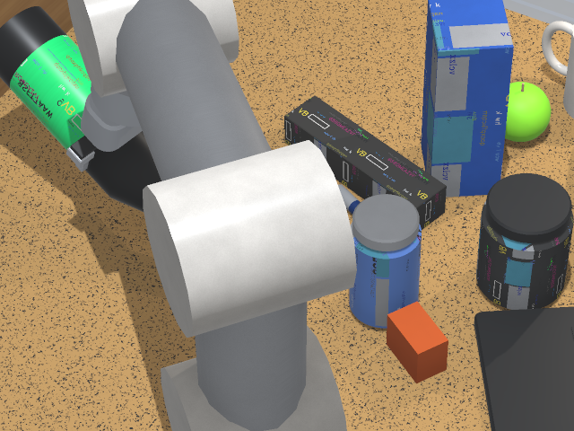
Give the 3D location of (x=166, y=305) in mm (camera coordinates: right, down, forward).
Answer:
(-114, 85, 1595)

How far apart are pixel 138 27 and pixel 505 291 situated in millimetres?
449

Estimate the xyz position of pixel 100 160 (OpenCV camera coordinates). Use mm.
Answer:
(-176, -52, 1593)

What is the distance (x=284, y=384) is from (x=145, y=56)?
0.899 feet

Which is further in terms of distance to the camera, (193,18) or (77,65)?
(77,65)

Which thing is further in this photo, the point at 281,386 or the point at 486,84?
the point at 486,84

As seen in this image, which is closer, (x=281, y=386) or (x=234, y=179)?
(x=234, y=179)

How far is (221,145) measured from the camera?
1.180m

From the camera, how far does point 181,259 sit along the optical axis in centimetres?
109.5

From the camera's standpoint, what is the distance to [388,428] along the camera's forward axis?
4.894 feet

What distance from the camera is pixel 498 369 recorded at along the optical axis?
59.79 inches

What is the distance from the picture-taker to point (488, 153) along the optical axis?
164.1cm

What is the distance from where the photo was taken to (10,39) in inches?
63.44

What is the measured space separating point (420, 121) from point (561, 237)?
0.941 feet

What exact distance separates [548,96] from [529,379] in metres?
0.386

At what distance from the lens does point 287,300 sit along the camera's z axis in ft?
3.736

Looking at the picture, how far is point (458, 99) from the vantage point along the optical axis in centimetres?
158.5
